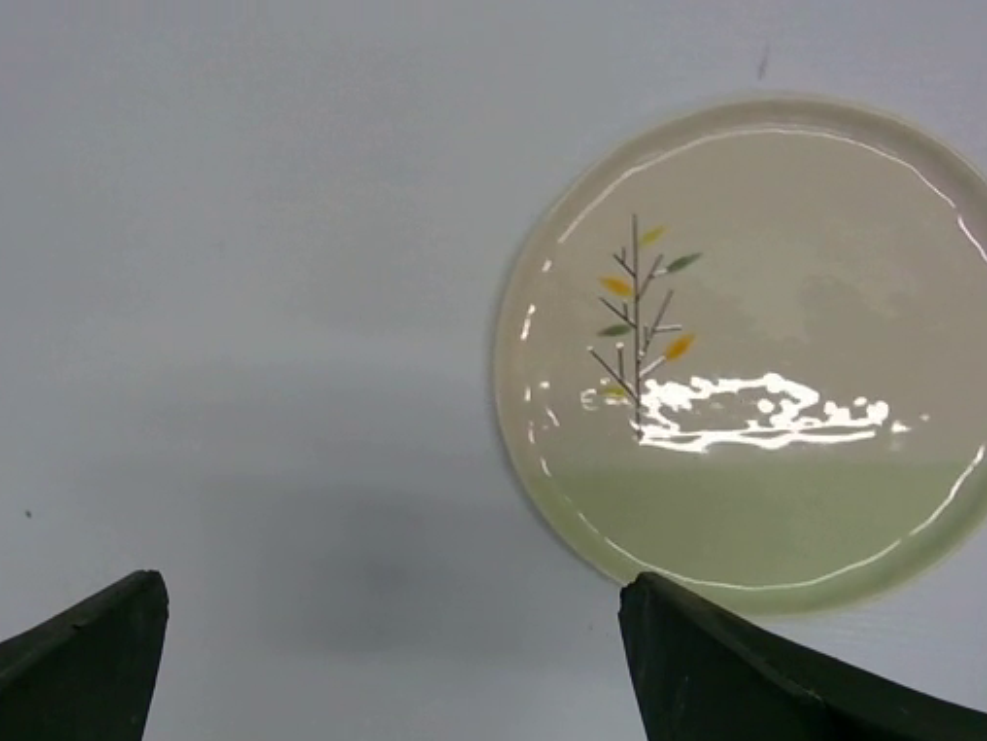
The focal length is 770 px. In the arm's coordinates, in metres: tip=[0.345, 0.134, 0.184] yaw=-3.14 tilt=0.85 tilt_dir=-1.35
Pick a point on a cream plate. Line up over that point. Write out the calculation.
Cream plate: at (754, 349)
Spot straight below the gripper: (500, 509)
Error right in the image ≈ 0.105 m
Error up in the image ≈ 0.068 m
Image right, in the arm's axes = (cos(yaw), sin(yaw)) = (cos(-3.14), sin(-3.14)) = (-1.000, -0.002)
Image up, in the arm's axes = (-sin(yaw), cos(yaw)) = (0.002, -1.000)
Move = error right × image right + error up × image up = 0.105 × (-1.000, -0.002) + 0.068 × (0.002, -1.000) = (-0.105, -0.068) m
New position = tip + move = (0.345, 0.134) + (-0.105, -0.068) = (0.240, 0.066) m
Distance to move = √((-0.105)² + (-0.068)²) = 0.125 m
Lined up already (within 0.02 m)? 0.125 ≥ 0.02, so no
